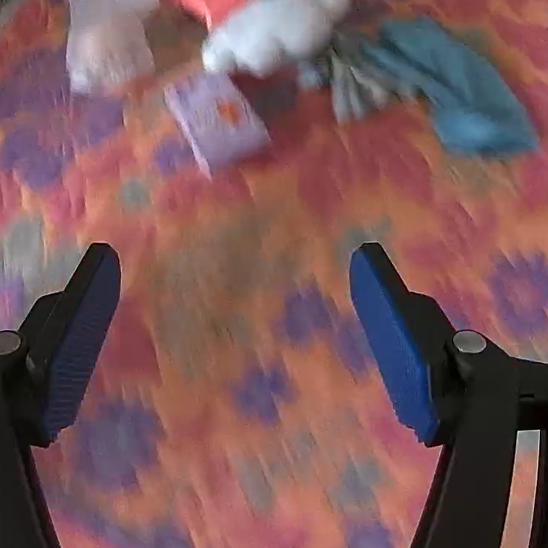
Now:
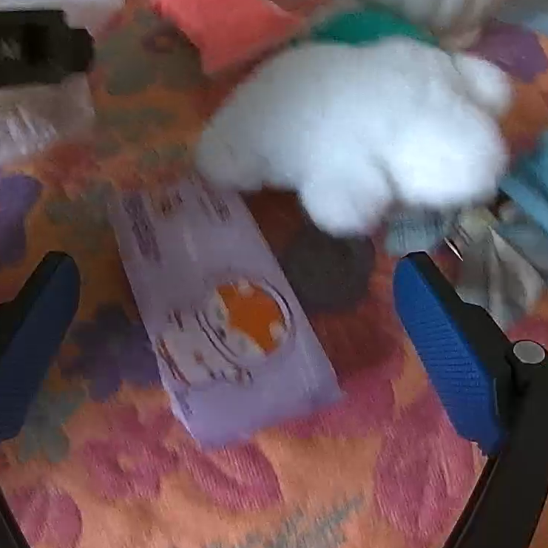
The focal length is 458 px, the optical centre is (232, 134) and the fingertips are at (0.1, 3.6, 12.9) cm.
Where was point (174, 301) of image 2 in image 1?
[197, 119]
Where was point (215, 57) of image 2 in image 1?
[213, 21]
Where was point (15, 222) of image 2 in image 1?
[116, 117]
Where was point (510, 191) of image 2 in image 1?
[370, 51]
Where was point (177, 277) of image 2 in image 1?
[197, 108]
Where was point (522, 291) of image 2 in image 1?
[374, 97]
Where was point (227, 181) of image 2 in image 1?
[217, 66]
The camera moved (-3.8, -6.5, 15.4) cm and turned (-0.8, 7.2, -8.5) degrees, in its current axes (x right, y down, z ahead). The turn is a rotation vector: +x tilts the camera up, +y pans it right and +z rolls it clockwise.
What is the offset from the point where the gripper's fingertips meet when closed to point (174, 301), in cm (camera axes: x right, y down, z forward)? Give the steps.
Same point in image 1: (197, 119)
Lens distortion: small
Corrected for the turn = (197, 119) rotated by (0.8, -7.2, 8.5) degrees = (142, 103)
Shift in y = 103 − 301 = -198 px
Pixels from centre = 103 − 134 = -31 px
Depth = (focal length × move down − pixels from centre × move ahead) ÷ shift = (458 × (-6.5) − (-31) × 15.4) ÷ (-198) = (-2977 − (-477.4)) ÷ (-198) = -2499.6 ÷ (-198) = 12.6 cm
Right of the camera ≈ -1.7 cm
Down from the camera ≈ 4.8 cm
Offset = (right, down, depth) − fingertips = (-1.7, 4.8, 12.6) − (0.1, 3.6, 12.9) = (-1.8, 1.2, -0.3) cm
Between the fingers? maybe
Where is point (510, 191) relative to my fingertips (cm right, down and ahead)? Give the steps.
Same point in image 1: (370, 51)
Lens distortion: too large to triangulate
Depth ≈ 13.3 cm
Right of the camera ≈ 9.4 cm
Down from the camera ≈ 1.9 cm
Offset = (right, down, depth) − fingertips = (9.4, 1.9, 13.3) − (0.1, 3.6, 12.9) = (9.3, -1.7, 0.4) cm
Between the fingers? no
